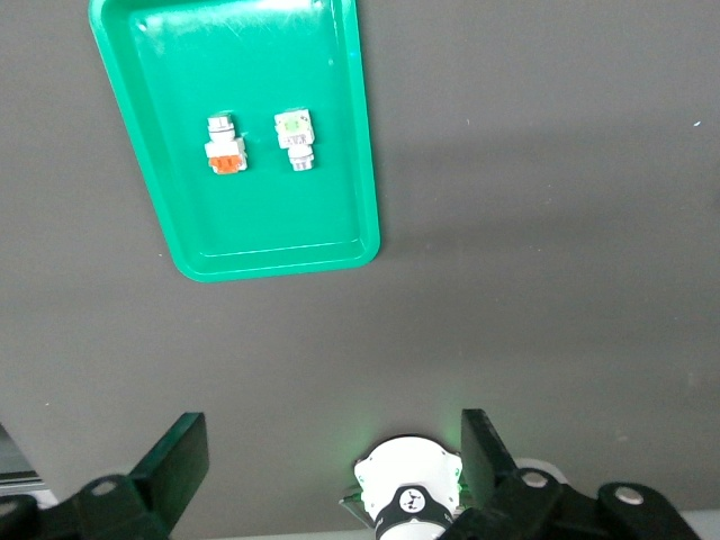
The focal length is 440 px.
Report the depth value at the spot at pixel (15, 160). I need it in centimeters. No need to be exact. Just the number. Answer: 52
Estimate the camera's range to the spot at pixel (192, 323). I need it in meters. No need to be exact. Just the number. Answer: 0.63
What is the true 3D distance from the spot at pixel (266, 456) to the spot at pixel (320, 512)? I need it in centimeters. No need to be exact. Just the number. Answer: 18
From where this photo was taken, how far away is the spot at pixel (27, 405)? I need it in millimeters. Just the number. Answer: 706
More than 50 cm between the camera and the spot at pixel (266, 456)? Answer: yes
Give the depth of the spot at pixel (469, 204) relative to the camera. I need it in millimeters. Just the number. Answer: 545
